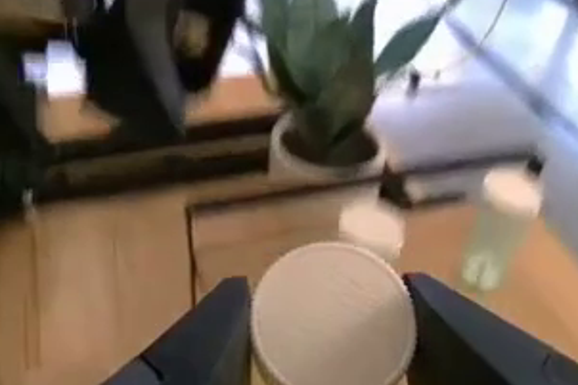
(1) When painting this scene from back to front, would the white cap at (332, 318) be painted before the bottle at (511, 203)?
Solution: no
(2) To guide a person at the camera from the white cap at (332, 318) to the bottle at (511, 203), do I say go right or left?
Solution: right
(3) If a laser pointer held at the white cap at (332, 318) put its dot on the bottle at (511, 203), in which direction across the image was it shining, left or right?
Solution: right
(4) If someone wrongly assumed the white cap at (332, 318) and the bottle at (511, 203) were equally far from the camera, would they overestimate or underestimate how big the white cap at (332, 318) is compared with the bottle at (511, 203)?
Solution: overestimate
